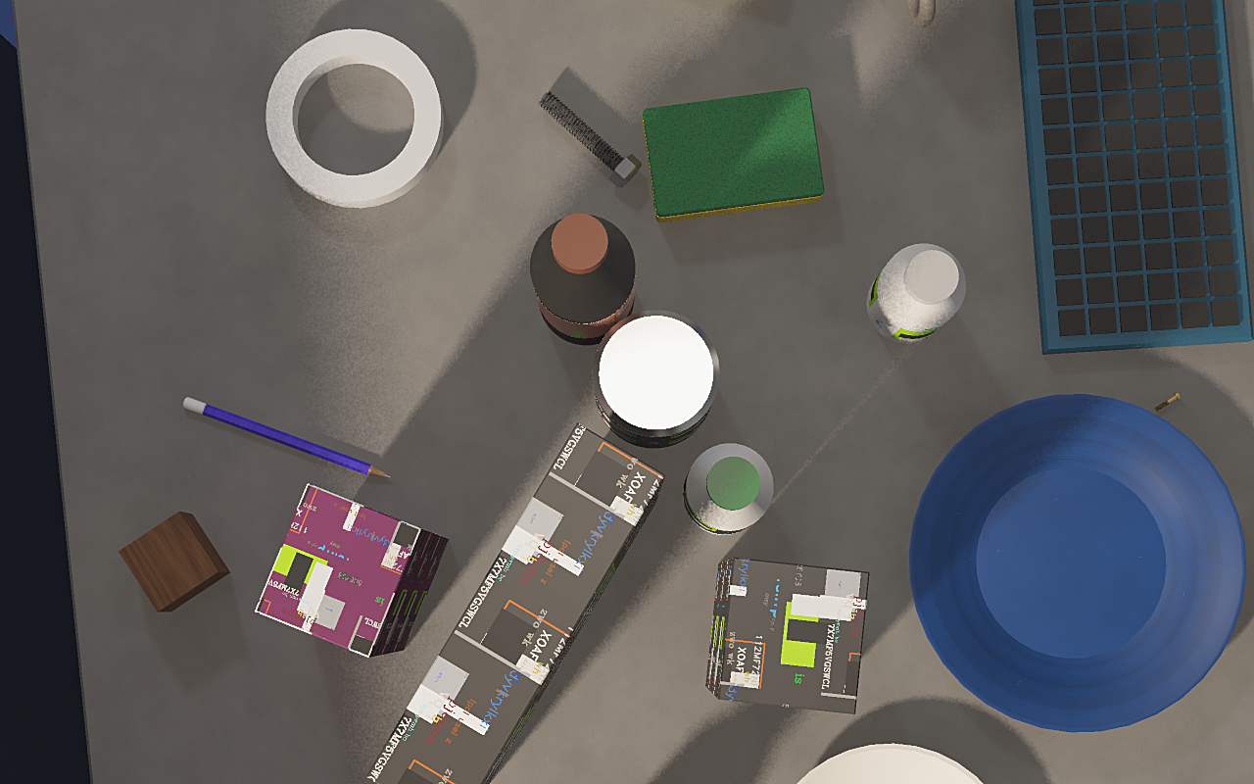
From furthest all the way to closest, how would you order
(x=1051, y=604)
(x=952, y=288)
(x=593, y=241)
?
(x=1051, y=604)
(x=952, y=288)
(x=593, y=241)

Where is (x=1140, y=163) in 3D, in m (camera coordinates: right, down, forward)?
(0.320, -0.142, 1.473)

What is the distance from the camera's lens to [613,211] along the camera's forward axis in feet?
4.879

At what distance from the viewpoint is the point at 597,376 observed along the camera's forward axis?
4.490 ft

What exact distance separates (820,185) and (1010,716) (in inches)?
13.55

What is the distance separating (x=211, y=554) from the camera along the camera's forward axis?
143.8 cm

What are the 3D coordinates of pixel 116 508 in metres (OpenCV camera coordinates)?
(-0.317, 0.072, 1.470)

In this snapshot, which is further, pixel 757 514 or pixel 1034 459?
pixel 1034 459

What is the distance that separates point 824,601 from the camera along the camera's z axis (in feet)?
4.144

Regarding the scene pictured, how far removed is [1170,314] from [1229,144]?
114 millimetres

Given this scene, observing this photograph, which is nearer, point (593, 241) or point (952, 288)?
point (593, 241)

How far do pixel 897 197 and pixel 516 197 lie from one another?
0.240m

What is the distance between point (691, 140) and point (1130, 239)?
0.279 meters

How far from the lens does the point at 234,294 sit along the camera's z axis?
148.2cm

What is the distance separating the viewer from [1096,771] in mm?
1456

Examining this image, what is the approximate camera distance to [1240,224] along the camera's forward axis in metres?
1.473

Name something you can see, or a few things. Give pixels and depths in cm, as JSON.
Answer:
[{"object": "box", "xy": [351, 574], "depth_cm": 126.0}]

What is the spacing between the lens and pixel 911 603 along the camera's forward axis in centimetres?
146.6
